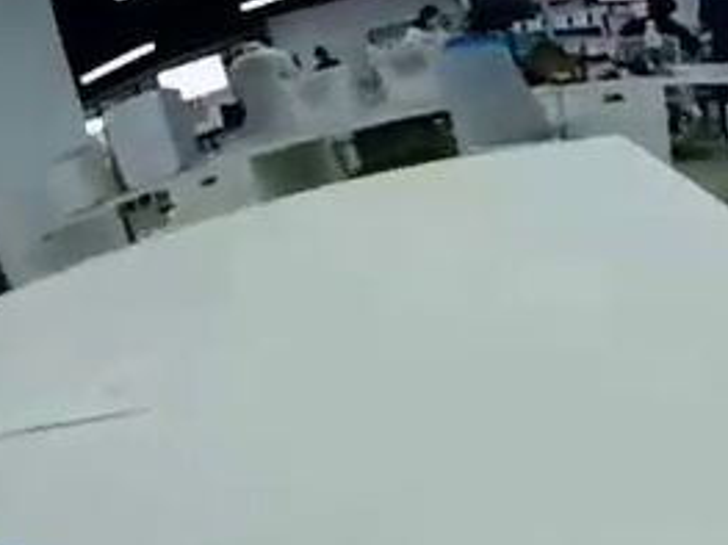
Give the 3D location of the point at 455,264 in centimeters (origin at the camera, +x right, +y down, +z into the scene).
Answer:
(6.8, -0.7, 44.3)

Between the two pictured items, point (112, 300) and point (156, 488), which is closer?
point (156, 488)

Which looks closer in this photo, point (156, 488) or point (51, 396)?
point (156, 488)

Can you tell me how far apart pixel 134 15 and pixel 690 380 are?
609.7 cm

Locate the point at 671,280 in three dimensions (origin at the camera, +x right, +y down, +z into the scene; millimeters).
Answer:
(188, -3, 330)

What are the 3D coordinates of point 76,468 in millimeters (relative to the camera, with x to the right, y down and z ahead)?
(-178, 108, 312)

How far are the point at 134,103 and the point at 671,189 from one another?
234.6cm

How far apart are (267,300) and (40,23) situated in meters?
3.622

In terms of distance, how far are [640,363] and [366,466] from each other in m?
0.139

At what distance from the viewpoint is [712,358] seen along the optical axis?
243mm

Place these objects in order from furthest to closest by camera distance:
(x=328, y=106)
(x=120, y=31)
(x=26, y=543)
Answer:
(x=120, y=31) → (x=328, y=106) → (x=26, y=543)

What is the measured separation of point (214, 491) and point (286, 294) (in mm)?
246

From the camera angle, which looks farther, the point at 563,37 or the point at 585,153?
the point at 563,37

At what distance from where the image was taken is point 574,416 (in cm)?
23.2

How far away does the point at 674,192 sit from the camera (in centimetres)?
50.6

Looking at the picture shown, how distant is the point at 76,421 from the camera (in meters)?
0.377

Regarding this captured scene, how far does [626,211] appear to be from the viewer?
473mm

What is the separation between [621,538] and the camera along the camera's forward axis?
0.163 metres

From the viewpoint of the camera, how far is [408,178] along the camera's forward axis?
808 mm

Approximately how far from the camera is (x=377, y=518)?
0.206 m

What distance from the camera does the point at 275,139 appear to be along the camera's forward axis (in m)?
2.293

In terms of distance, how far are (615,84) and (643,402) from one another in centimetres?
202.9

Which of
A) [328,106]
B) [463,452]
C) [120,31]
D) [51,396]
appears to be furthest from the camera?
[120,31]
